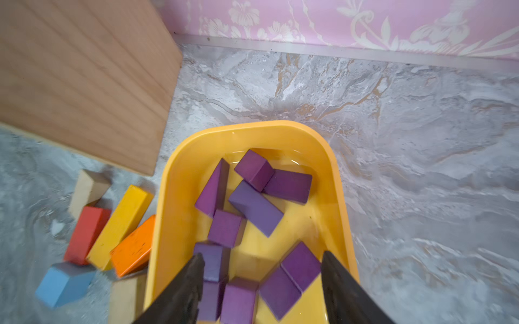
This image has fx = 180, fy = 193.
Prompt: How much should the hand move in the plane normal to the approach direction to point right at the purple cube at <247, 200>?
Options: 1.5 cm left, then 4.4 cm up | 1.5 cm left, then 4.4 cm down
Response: 1.5 cm left, then 4.4 cm down

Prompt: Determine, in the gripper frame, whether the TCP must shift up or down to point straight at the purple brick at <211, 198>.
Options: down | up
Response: down

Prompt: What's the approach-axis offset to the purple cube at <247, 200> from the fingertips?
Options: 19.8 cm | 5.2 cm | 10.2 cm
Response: 10.2 cm

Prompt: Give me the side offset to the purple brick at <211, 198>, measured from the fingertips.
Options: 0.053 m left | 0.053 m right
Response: 0.053 m left

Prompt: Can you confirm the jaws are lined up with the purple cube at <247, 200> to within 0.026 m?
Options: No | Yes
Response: No

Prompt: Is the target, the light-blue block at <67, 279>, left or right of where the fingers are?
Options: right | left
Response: left

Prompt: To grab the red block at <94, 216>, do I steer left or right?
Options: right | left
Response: left

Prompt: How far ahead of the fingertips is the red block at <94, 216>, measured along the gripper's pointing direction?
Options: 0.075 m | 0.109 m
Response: 0.109 m

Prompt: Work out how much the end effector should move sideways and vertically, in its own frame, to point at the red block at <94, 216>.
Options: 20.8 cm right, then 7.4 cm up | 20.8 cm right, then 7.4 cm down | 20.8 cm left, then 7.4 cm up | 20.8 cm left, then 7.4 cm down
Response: 20.8 cm left, then 7.4 cm down

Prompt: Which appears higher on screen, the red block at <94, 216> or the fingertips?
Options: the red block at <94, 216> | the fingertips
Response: the red block at <94, 216>

